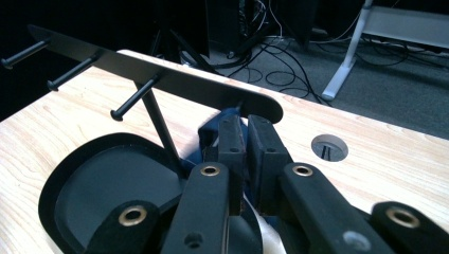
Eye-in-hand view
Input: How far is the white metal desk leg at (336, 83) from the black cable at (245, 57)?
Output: 26.0 inches
